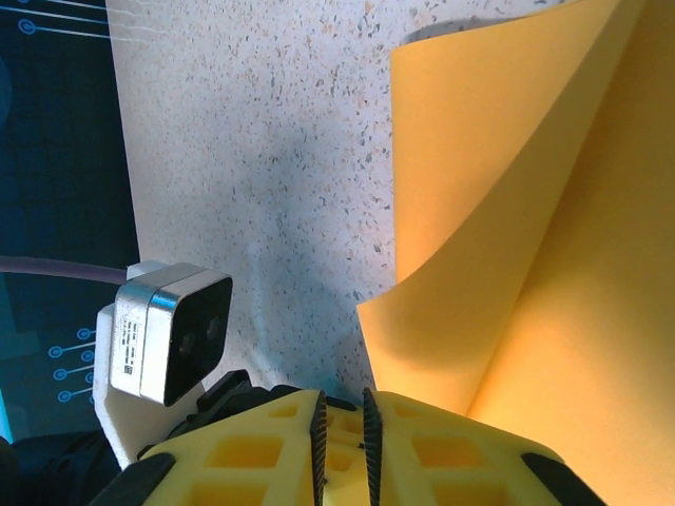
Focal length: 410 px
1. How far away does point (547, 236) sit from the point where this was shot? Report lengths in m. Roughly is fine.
0.11 metres
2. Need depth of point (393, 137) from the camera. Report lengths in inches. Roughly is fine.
6 inches
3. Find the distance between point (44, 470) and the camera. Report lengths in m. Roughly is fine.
0.18 metres
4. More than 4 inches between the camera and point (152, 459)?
no
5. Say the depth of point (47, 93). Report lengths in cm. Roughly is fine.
56 centimetres
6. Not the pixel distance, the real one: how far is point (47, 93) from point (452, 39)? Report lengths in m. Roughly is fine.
0.64 metres
